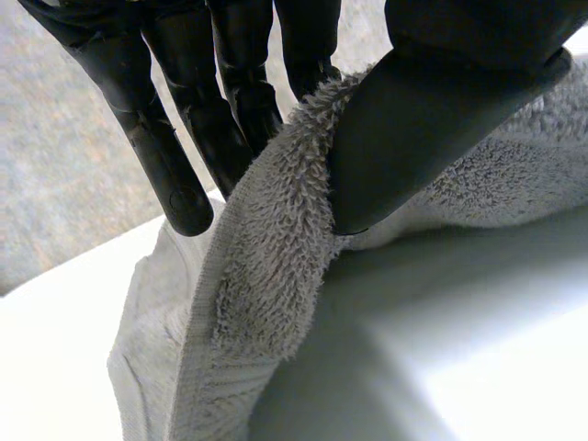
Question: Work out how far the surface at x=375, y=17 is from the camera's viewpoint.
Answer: 721 mm.

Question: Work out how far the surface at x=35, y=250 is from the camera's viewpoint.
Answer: 622 mm.

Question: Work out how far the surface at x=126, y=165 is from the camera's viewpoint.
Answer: 637 mm.

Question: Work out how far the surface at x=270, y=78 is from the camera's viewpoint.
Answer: 684 mm.

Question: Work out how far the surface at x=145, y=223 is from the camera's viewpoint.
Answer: 662 mm.

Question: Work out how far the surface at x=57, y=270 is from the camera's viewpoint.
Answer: 615 mm.

